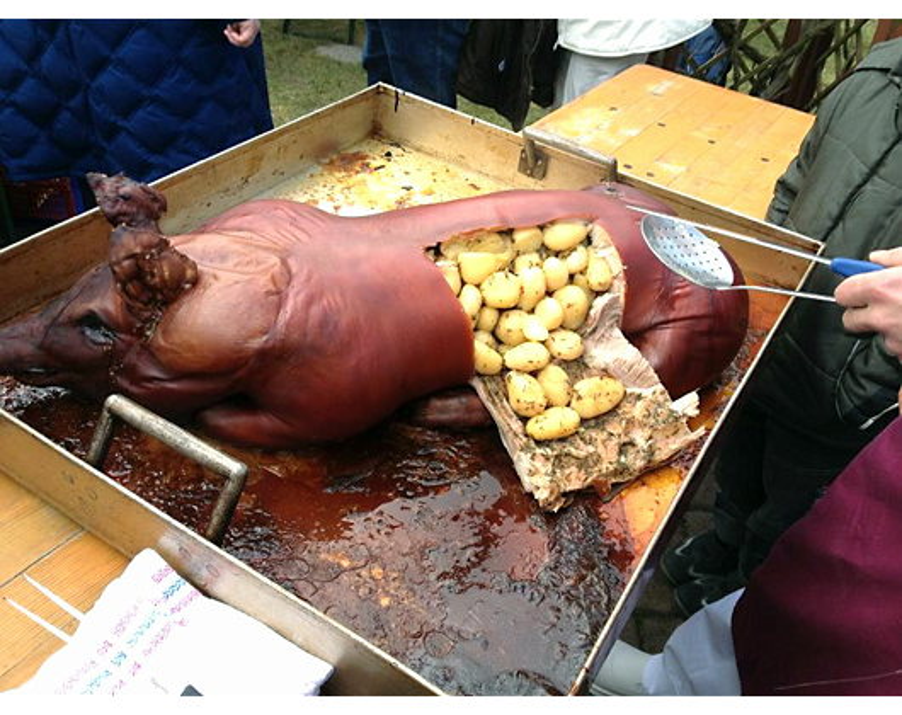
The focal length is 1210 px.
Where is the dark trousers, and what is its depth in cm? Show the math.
Position in the image: (768, 482)
Opposite edges: (741, 576), (795, 431)
Size in pixels = sqrt((795 - 741)^2 + (576 - 431)^2) = 155 px
Physical size ≈ 26.1 cm
Distance from the camera = focal length * physical size / size in pixels = 1210 * 26.1 / 155 = 203.7 cm
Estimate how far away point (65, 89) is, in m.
2.163
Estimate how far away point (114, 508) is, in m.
1.426
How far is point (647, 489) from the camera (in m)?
1.686
